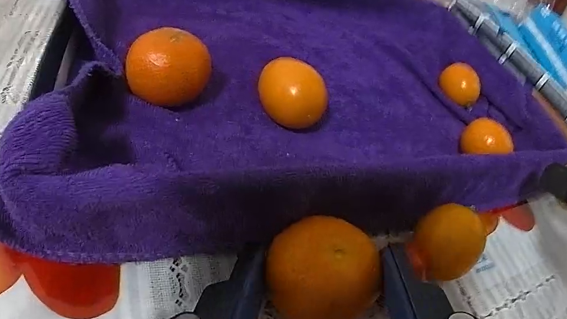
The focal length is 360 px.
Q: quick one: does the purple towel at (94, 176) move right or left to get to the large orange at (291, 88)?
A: right
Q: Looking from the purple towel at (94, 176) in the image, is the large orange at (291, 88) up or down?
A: up
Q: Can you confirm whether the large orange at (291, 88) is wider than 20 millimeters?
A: yes
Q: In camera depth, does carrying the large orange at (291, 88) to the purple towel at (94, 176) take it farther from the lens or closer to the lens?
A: closer
